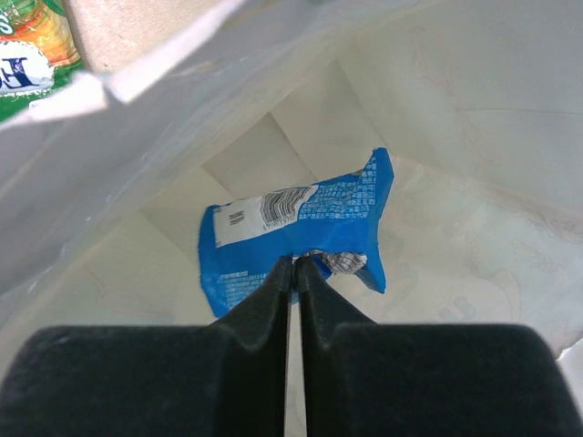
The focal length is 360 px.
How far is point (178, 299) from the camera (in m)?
0.324
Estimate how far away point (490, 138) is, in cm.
17.2
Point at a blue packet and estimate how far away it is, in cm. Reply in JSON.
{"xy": [301, 219], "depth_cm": 14.5}
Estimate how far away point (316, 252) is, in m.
0.142
